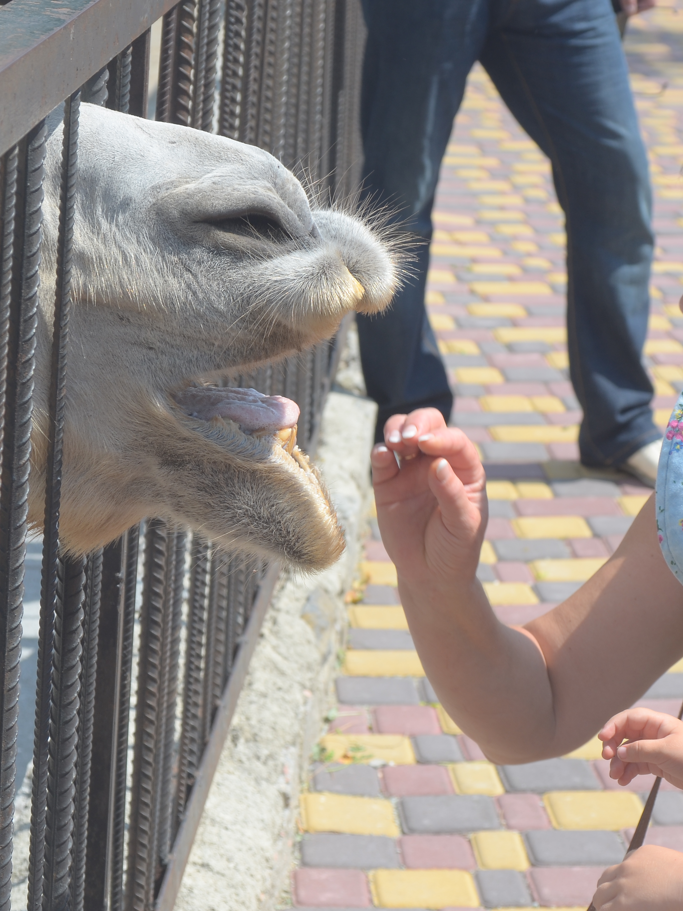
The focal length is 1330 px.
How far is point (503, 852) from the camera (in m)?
3.094
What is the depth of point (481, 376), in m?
5.645
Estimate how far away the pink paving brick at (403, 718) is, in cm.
359.0
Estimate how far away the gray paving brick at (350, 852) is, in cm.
307.0
